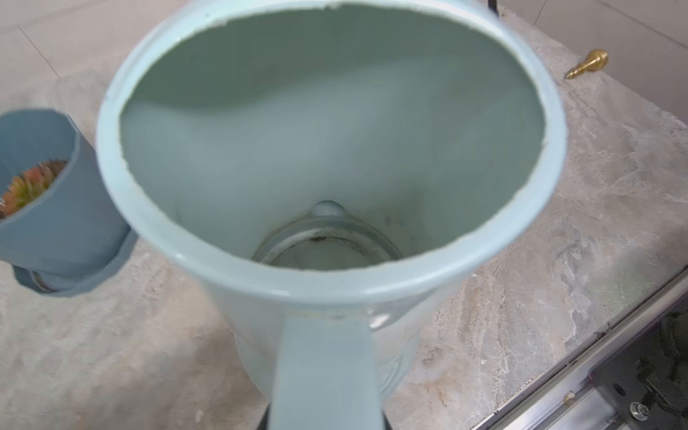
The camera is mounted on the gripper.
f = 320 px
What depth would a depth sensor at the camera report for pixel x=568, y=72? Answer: From the viewpoint of this photo, pixel x=568, y=72 is 49.1 centimeters away.
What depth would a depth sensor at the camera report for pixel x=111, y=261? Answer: From the viewpoint of this photo, pixel x=111, y=261 is 33.4 centimeters away.
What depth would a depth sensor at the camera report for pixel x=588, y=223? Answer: From the viewpoint of this photo, pixel x=588, y=223 is 38.0 centimeters away.
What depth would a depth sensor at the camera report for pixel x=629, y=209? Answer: From the viewpoint of this photo, pixel x=629, y=209 is 39.0 centimeters away.
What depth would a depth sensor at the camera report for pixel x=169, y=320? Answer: From the viewpoint of this photo, pixel x=169, y=320 is 31.7 centimeters away.
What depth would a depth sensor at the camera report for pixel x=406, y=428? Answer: From the viewpoint of this photo, pixel x=406, y=428 is 28.0 centimeters away.
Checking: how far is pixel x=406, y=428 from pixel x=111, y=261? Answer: The real-world distance between pixel x=406, y=428 and pixel x=111, y=261 is approximately 34.0 centimeters.
